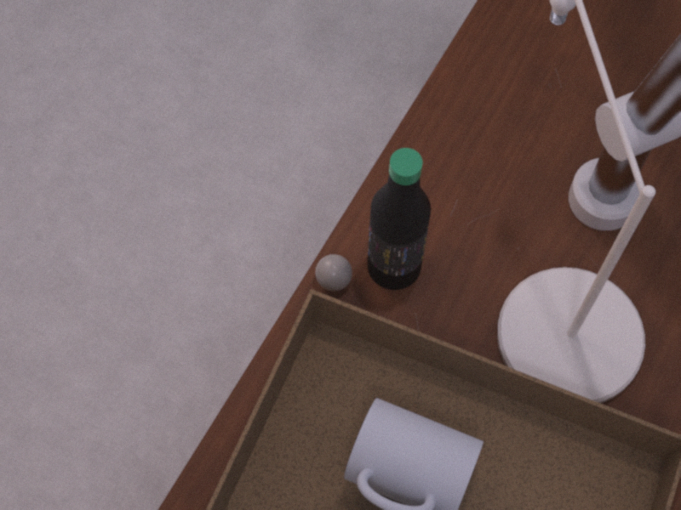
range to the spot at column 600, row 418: 1115 millimeters.
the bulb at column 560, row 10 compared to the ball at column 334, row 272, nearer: The bulb.
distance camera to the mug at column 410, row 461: 1056 millimeters.
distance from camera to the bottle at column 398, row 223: 1086 millimeters.
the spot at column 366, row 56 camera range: 2396 millimeters.
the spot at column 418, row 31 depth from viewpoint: 2425 millimeters.
